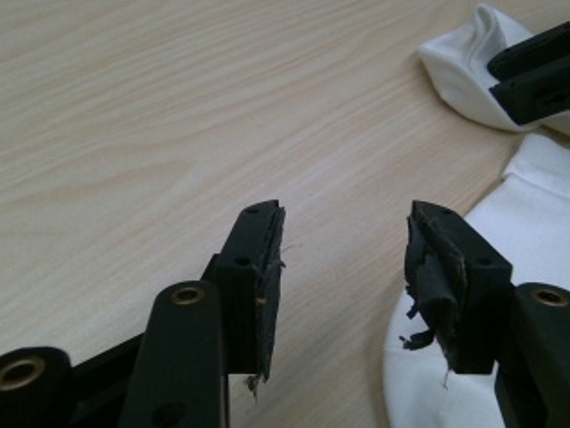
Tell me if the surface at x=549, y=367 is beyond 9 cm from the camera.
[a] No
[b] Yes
[a]
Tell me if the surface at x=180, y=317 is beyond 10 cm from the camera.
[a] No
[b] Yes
[a]
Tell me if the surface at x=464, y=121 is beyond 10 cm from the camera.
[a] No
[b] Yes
[b]
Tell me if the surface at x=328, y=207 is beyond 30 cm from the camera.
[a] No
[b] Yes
[a]
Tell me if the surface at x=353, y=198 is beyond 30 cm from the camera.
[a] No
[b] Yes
[a]
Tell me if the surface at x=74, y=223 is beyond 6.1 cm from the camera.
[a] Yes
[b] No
[a]
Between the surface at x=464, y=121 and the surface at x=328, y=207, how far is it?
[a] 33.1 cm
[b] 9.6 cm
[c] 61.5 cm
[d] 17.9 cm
[b]
